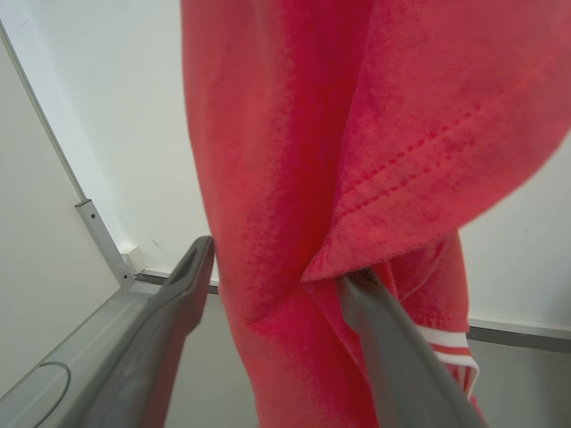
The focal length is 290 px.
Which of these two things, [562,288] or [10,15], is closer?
[562,288]

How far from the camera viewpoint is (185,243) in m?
0.859

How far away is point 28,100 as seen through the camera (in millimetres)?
707

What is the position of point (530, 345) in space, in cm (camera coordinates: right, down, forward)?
(48.7, 25.9, 54.7)

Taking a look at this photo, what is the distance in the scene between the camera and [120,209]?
913 mm

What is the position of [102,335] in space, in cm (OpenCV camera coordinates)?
(-56.1, 37.0, 84.8)

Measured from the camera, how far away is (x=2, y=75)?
660 millimetres

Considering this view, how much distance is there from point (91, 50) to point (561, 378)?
1.173m

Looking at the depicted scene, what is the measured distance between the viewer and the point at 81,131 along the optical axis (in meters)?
0.819

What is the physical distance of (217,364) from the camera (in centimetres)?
67.7

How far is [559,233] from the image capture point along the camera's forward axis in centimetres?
46.2

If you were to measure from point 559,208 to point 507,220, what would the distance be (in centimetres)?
7.1

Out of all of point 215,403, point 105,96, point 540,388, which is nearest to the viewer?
point 540,388

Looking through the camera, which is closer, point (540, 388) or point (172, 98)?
point (540, 388)

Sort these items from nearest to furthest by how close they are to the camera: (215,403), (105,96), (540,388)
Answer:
(540,388), (215,403), (105,96)

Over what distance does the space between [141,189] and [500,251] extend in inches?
33.93

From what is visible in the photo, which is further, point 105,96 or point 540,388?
point 105,96

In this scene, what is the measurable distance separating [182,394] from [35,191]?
2.026 ft

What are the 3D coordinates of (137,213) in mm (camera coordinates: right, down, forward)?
(-454, -1, 886)

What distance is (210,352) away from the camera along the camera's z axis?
0.710 m

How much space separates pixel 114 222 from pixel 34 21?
550mm

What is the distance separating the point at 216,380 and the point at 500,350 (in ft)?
1.988

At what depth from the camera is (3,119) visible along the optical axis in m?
0.660
